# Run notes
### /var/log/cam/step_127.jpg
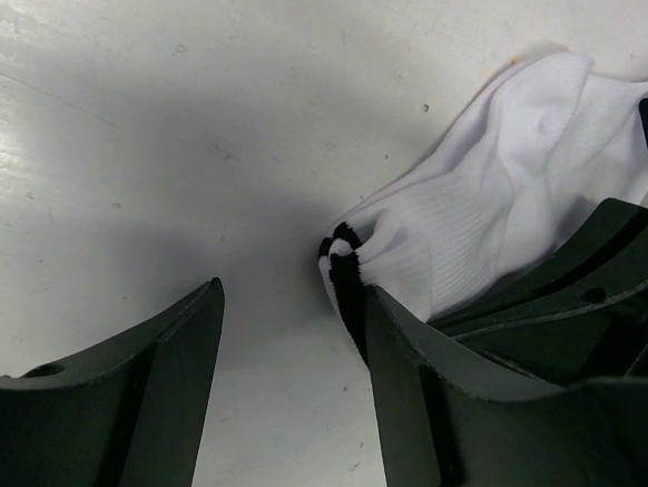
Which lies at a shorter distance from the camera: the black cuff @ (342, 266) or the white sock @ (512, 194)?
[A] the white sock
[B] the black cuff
[B]
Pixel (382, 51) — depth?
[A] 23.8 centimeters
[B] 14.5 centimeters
[B]
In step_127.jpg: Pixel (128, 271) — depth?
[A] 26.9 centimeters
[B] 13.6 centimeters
[B]
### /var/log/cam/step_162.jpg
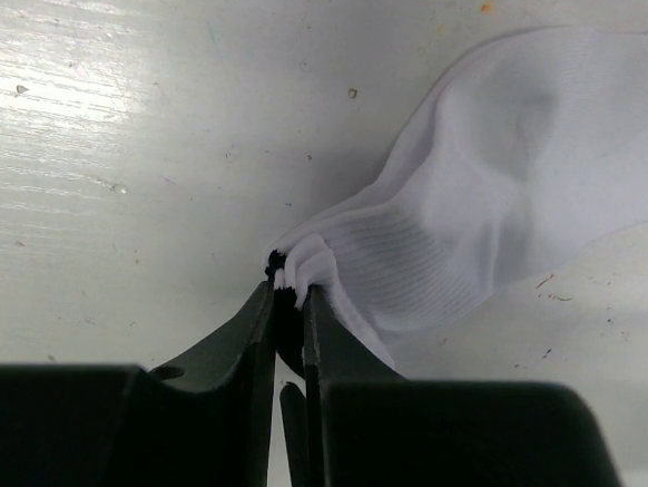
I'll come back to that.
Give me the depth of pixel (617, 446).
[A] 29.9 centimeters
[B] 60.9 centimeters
[A]
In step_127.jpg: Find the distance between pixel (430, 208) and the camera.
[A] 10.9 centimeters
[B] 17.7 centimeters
[B]
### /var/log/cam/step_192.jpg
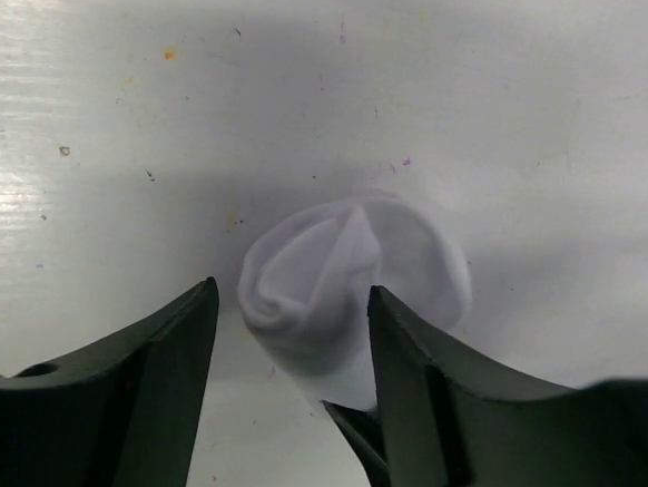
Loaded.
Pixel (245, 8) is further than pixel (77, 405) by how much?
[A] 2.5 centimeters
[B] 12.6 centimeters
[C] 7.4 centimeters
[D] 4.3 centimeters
[C]
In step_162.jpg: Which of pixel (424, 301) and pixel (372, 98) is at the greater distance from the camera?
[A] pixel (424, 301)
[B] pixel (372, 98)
[A]
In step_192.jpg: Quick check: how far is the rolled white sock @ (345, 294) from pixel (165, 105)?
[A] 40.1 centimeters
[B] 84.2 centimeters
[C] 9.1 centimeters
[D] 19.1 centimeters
[C]
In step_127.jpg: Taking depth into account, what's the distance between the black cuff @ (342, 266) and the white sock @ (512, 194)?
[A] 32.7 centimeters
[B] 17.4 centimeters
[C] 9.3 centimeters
[C]
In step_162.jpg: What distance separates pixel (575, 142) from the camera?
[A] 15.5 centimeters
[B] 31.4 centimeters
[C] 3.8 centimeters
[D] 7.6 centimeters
[A]
